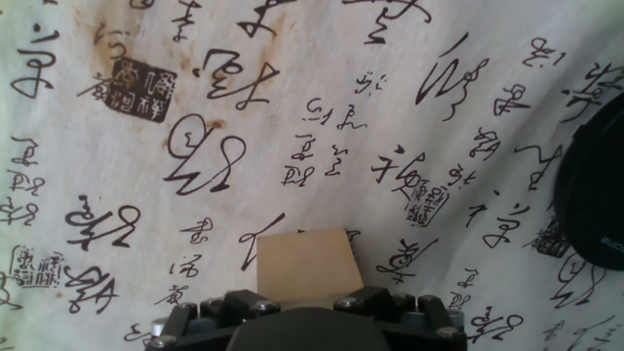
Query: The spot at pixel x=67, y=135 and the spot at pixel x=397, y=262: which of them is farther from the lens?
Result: spot at pixel x=397, y=262
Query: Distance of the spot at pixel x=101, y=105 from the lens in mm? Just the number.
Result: 229
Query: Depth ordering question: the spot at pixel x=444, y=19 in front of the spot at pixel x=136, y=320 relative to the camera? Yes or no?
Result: Yes
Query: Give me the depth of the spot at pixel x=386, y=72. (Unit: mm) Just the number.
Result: 239
